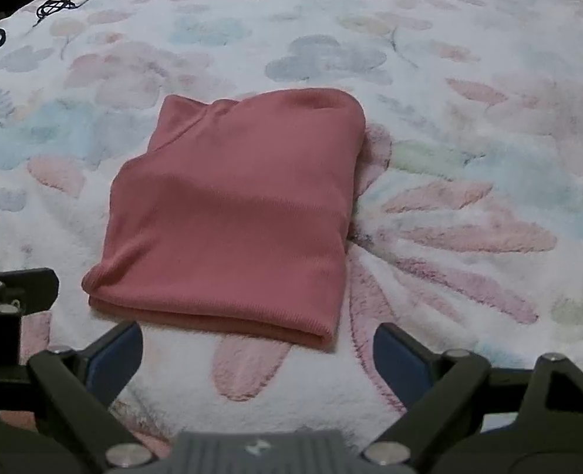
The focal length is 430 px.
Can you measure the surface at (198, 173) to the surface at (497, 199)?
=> 0.264 m
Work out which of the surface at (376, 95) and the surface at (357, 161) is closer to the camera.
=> the surface at (357, 161)
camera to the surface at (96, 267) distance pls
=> 0.293 m
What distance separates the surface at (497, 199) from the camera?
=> 0.370 m
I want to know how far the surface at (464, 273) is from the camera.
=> 0.316 m
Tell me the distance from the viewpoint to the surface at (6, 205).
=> 0.345 m
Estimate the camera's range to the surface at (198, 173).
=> 0.345 m
